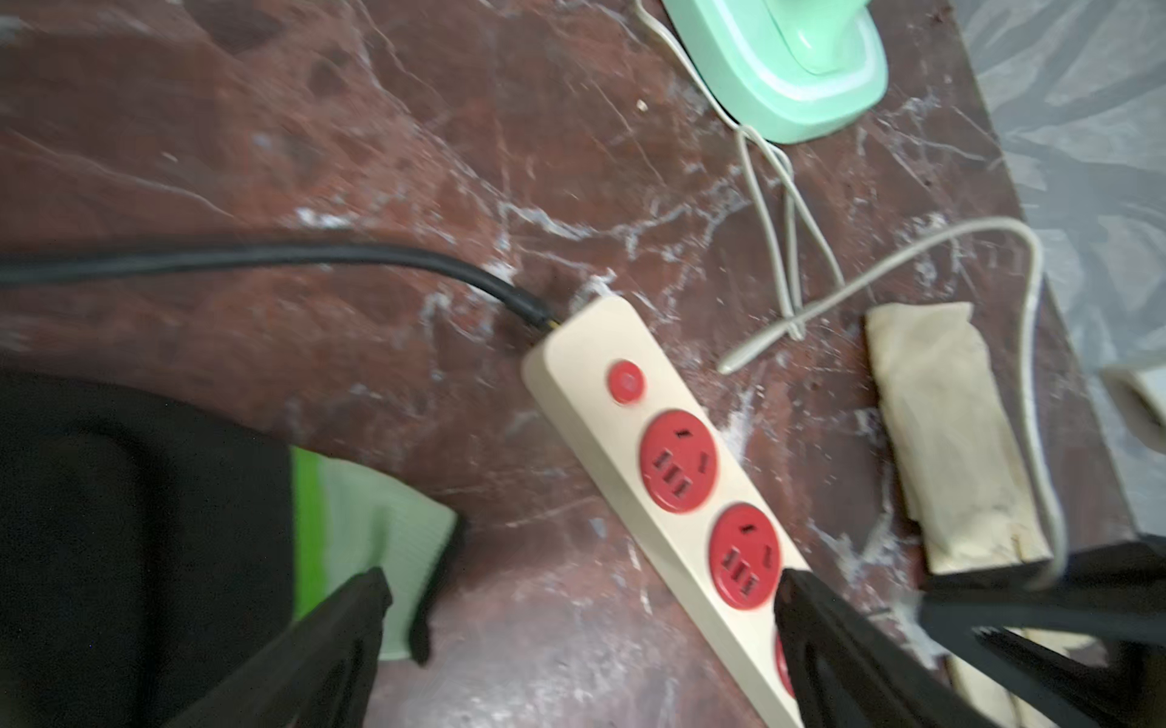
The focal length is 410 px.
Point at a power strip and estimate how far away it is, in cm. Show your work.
Position in the image: (601, 377)
Opposite edges: (643, 550), (747, 478)
Size in pixels = sqrt((747 - 643)^2 + (550 - 478)^2) = 126 px
Actual size: about 5.1 cm
Depth = focal length * actual size / size in pixels = 410 * 5.1 / 126 = 16.6 cm
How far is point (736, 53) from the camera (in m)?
0.244
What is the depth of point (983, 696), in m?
0.228
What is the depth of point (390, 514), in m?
0.123
